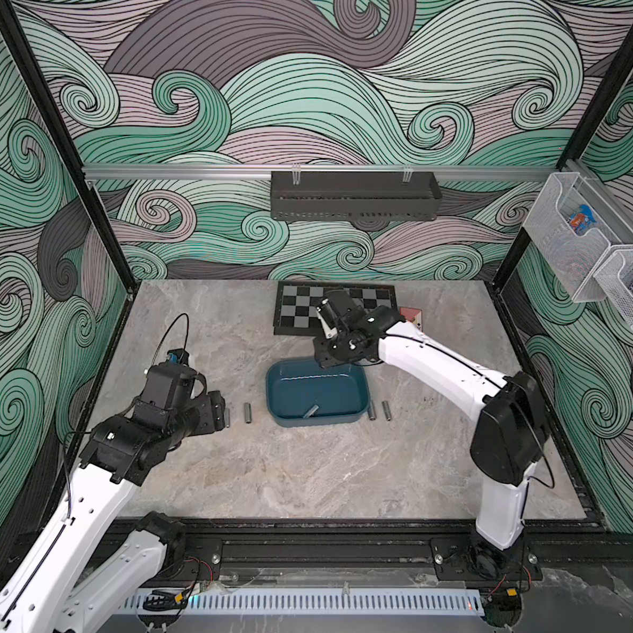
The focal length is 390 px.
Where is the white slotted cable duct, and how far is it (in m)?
(382, 600), 0.711 m
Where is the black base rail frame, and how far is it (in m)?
(566, 550), 0.770 m
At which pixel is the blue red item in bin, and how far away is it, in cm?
(584, 217), 84.4 cm
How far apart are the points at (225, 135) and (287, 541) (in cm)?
90.5
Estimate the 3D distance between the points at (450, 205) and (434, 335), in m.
0.36
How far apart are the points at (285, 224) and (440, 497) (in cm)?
79.2
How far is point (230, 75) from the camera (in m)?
0.83
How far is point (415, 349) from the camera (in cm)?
57.1
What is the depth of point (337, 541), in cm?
78.3
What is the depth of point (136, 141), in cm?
93.3
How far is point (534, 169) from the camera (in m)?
0.97
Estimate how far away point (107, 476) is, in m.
0.45
